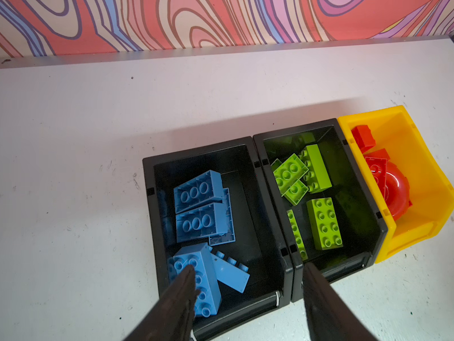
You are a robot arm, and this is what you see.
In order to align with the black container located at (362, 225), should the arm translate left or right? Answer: Right
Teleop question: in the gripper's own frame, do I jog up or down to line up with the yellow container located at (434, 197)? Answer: Down
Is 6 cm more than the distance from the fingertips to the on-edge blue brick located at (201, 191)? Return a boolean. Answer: False
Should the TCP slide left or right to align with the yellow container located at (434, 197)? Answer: Right
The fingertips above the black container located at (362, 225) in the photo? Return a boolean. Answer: False
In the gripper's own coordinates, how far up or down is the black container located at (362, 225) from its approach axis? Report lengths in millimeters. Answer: Down 80 mm
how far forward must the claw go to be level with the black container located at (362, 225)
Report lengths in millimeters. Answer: ~120 mm
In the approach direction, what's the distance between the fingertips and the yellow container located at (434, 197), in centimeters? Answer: ~15.6 cm
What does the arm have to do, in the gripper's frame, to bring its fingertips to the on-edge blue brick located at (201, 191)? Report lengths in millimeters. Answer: Left 55 mm, down 38 mm, forward 130 mm
